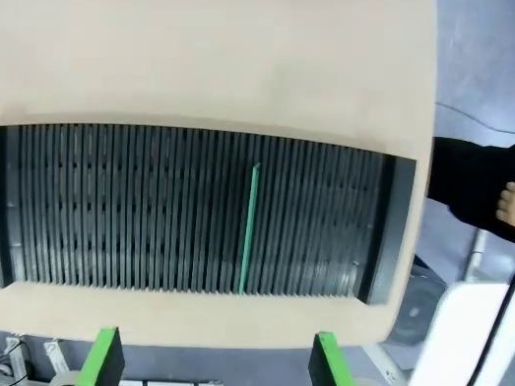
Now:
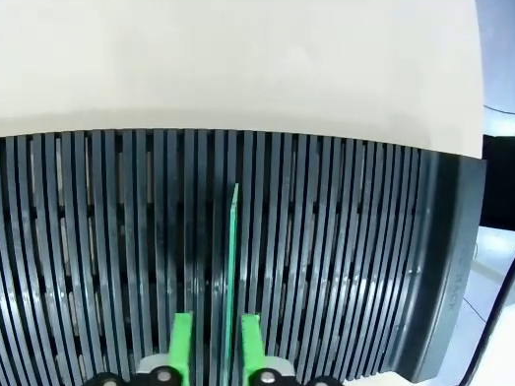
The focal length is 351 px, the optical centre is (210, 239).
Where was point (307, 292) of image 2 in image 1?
[295, 233]
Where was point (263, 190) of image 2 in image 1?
[271, 169]
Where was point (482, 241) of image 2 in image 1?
[486, 248]
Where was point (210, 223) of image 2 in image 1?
[241, 184]
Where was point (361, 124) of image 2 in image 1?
[335, 135]
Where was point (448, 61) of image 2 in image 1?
[404, 94]
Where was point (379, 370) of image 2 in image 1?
[345, 295]
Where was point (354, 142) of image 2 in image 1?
[327, 145]
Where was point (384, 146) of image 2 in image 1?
[346, 148]
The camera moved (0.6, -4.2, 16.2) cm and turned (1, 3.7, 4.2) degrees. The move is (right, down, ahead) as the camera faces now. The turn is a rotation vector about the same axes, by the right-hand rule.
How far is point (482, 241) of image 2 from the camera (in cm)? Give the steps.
Match in image 1: (486, 248)
Lens distortion: too large to triangulate
Depth by eye: about 137.4 cm
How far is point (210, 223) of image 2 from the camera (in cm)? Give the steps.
Match in image 1: (241, 184)
Lens distortion: small
Without the rotation = (241, 184) rotated by (-1, -3.7, -4.2) degrees = (214, 189)
Parallax in y = 189 - 223 = -34 px
Pixels from centre = 189 - 239 = -50 px
Depth = (focal length * move down - pixels from centre * move ahead) / parallax = (351 * (-4.2) - (-50) * 16.2) / (-34) = (-1474.2 - (-810)) / (-34) = -664.2 / (-34) = 19.5 cm
